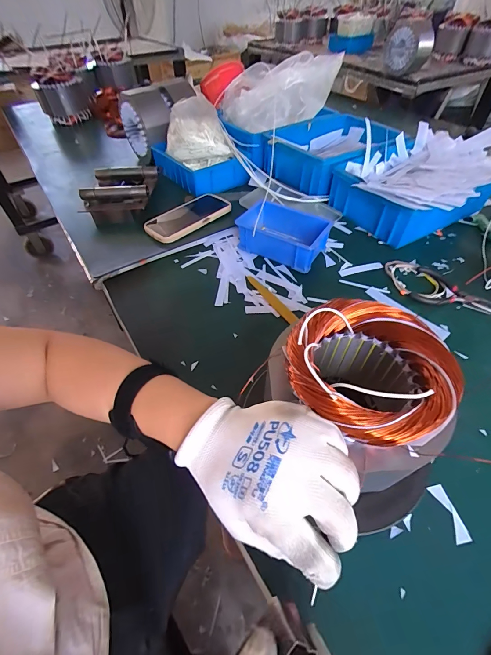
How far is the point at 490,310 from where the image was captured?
467 mm

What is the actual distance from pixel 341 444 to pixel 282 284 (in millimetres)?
337

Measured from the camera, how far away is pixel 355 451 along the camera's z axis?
0.769 ft

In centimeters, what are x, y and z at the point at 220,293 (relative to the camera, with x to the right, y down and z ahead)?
(-4.0, -5.4, 49.2)

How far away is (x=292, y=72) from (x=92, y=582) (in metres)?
0.97

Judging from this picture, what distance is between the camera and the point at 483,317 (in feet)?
1.51

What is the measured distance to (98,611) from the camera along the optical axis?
30.1 cm

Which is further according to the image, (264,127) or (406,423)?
(264,127)

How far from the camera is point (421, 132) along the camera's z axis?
678 millimetres

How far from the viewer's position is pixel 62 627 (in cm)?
27.8

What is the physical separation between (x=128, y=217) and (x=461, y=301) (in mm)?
597

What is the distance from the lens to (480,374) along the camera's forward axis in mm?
399

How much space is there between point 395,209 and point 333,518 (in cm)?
49.4

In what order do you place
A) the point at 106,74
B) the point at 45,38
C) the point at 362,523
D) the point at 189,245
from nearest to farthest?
1. the point at 362,523
2. the point at 189,245
3. the point at 106,74
4. the point at 45,38

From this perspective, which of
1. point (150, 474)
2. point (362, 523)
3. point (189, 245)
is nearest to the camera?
point (362, 523)

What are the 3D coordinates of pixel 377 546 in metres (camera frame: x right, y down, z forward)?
(0.120, 0.199, 0.284)

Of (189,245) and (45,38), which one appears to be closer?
(189,245)

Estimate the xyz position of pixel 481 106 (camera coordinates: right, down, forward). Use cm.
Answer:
(104.4, -97.8, 138.0)

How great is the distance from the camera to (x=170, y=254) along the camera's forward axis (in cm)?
55.7

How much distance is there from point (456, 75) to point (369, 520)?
1.57 meters

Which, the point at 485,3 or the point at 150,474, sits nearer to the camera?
the point at 150,474

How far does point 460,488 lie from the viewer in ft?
1.02

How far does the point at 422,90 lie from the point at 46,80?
1.25m
